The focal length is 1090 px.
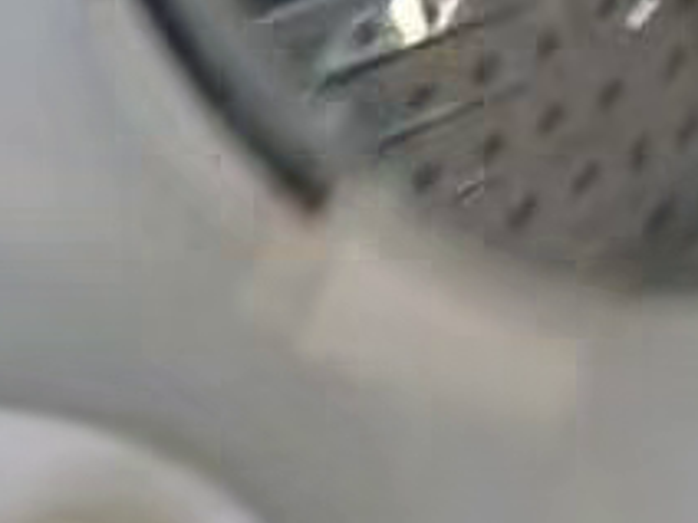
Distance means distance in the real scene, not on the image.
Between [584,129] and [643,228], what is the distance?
3.7 centimetres

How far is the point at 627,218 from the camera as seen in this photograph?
34.1cm

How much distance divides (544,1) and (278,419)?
0.223 metres

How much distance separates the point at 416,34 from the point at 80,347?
20.5cm

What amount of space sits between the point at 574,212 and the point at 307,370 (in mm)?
185

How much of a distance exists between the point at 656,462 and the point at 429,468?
127mm

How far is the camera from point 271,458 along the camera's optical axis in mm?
481

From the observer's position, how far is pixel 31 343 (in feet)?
1.490

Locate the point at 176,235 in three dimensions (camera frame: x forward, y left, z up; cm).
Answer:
(47.2, 6.9, 1.0)

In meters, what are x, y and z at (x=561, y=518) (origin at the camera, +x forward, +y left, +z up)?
(0.523, -0.105, -0.127)

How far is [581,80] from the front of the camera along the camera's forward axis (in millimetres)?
346

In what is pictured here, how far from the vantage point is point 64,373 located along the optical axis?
45.7cm

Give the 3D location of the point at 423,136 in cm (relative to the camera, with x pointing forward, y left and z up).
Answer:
(33.1, -2.3, 3.7)

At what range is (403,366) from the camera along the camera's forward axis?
50.1cm

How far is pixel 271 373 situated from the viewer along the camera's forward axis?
1.581 feet

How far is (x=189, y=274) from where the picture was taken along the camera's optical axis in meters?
0.473

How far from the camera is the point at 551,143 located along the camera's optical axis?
1.117 feet
